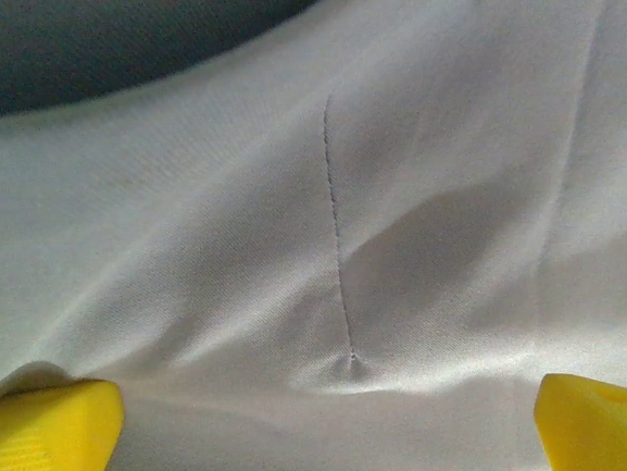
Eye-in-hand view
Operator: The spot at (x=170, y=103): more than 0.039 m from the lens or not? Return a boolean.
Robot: True
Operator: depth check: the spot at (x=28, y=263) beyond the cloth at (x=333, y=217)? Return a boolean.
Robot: False
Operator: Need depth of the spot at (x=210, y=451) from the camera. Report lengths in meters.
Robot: 0.119 m
